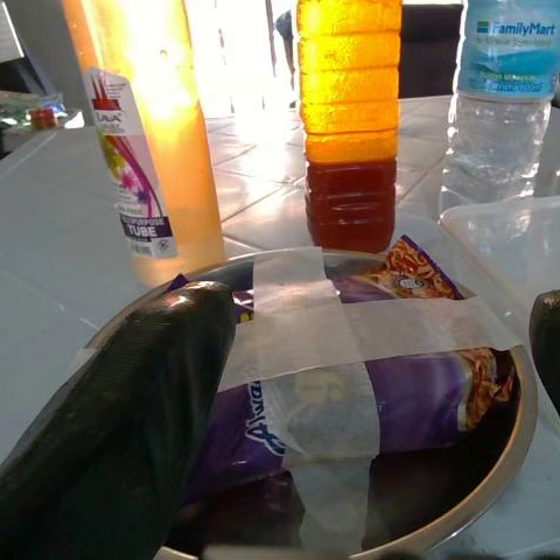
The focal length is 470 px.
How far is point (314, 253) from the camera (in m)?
0.240
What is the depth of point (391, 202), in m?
0.296
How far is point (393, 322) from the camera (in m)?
0.177
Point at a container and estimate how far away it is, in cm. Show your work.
Pixel: (131, 43)
Edges: (102, 144), (202, 117)
Apparent size = sqrt((202 - 102)**2 + (144 - 117)**2) = 104 px
True size ~ 4.9 cm
Distance = focal length * true size / apparent size = 470 * 4.9 / 104 = 22.1 cm
